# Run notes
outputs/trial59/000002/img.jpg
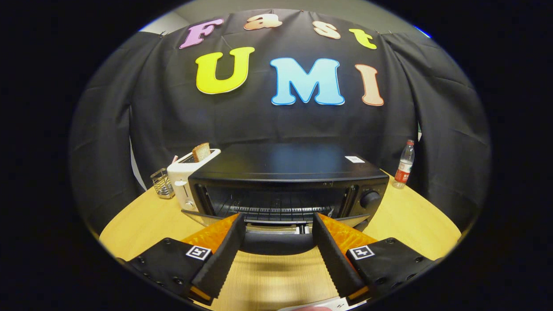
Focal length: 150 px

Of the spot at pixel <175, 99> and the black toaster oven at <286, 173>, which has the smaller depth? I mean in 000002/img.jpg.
The black toaster oven at <286, 173>
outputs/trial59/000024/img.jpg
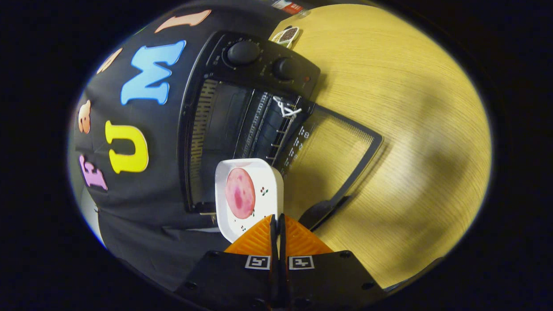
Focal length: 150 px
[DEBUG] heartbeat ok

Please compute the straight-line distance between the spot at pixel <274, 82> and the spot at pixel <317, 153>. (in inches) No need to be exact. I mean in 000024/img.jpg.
5 inches
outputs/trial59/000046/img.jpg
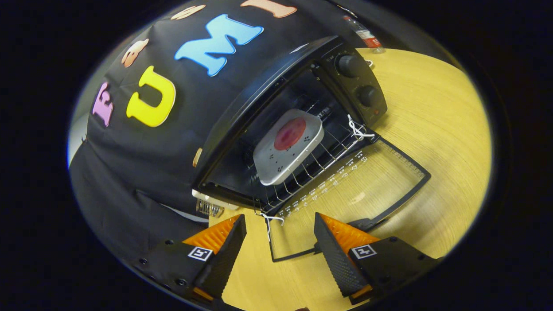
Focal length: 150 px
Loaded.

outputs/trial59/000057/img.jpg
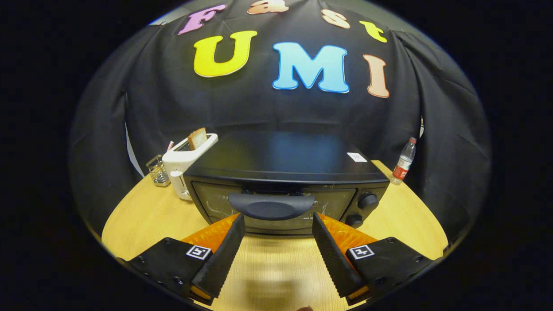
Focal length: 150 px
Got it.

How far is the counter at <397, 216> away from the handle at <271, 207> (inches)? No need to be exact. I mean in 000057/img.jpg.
15 inches
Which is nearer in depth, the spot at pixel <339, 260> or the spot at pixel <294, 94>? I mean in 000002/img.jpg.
The spot at pixel <339, 260>
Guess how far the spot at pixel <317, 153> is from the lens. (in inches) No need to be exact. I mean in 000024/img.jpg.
8 inches
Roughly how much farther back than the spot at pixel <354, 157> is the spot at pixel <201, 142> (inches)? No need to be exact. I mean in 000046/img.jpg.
17 inches
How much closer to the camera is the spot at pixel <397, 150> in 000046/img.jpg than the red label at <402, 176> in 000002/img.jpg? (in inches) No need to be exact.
10 inches
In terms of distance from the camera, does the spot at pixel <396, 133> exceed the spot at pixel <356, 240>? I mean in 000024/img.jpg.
Nope
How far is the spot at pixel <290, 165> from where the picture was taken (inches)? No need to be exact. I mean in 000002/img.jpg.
9 inches
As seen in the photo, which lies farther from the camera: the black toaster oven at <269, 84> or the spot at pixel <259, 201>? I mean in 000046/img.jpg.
The spot at pixel <259, 201>
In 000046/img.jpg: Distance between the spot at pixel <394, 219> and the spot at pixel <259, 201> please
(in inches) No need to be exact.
9 inches
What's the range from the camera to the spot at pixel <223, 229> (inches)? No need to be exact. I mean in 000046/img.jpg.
4 inches
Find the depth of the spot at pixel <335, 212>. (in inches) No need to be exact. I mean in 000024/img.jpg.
7 inches
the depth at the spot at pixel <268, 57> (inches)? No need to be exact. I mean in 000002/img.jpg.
23 inches
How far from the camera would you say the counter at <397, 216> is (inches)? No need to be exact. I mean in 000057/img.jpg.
10 inches
